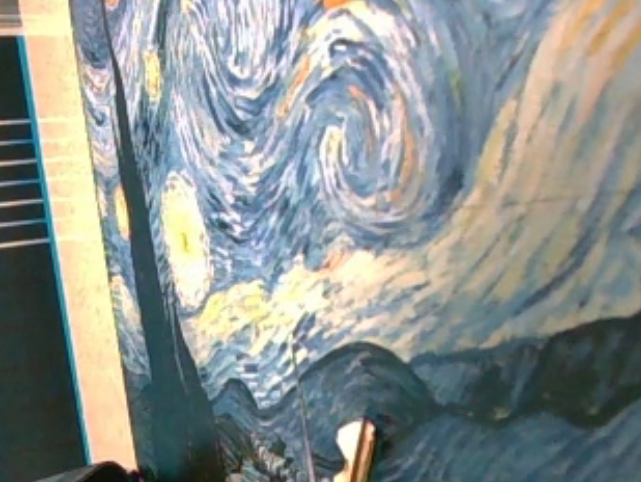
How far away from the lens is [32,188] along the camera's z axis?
0.74 meters

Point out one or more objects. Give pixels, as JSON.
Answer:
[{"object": "key", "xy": [345, 478]}]

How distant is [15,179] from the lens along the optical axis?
2.425ft

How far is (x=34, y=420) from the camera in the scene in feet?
2.37

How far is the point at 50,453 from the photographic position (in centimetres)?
72.5

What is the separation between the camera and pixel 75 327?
643 mm

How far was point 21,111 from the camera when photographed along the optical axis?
0.75m

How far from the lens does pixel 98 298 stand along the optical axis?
54.9 cm
